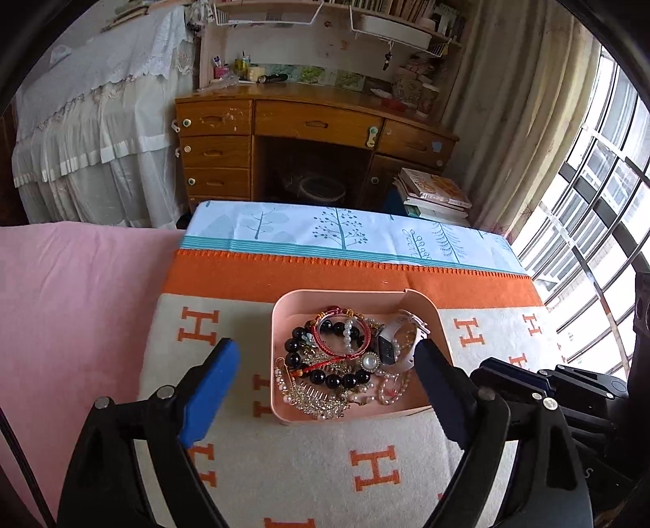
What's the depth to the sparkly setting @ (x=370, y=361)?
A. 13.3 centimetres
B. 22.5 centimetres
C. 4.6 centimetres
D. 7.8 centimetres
B
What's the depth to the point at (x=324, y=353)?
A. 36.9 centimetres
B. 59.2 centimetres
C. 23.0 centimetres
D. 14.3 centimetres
C
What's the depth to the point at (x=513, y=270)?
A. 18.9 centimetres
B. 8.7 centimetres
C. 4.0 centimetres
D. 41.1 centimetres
D
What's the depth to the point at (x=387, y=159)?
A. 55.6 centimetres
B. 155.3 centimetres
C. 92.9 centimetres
C
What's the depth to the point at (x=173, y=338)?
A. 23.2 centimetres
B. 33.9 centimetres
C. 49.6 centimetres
A
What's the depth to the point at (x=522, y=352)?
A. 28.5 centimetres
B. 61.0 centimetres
A
